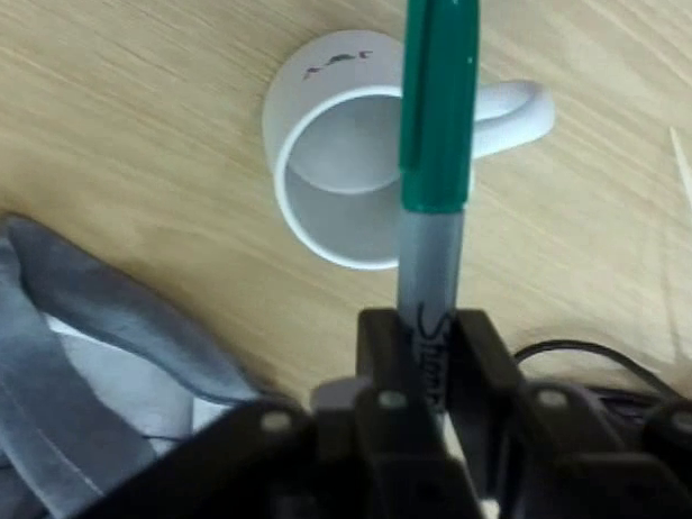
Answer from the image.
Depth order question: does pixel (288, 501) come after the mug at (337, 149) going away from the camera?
no
